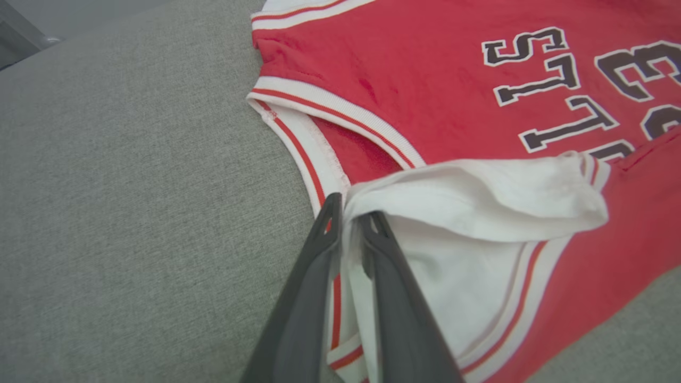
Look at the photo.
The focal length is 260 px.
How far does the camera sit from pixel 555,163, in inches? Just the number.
4.6
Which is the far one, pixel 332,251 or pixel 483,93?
pixel 483,93
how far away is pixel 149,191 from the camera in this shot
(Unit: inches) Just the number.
5.9
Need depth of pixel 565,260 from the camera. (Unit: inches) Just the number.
4.7
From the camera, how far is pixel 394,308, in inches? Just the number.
2.4
